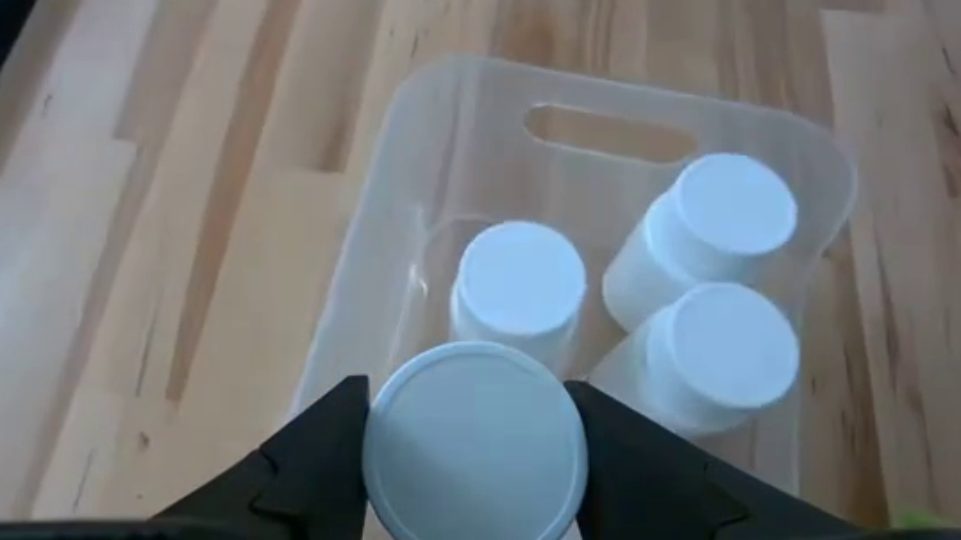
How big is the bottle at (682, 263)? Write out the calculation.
Physical size ≈ 7.3 cm
Opposite edges: (626, 327), (768, 169)
Size in the image = √((768 − 626)² + (327 − 169)²) = 212 px
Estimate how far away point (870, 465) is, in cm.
21.3
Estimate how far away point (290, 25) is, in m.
0.298
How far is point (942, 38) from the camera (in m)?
0.285
